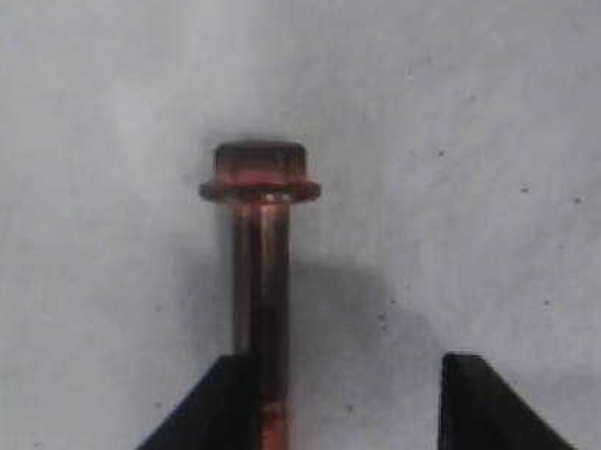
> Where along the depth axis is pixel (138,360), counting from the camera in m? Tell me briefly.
Roughly 0.138 m from the viewpoint.
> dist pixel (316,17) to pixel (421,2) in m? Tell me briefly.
They're about 0.019 m apart.
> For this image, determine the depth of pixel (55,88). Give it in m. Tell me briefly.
Looks like 0.134 m.
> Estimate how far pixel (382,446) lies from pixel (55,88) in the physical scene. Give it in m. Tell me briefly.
Around 0.089 m.
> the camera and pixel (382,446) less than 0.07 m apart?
no
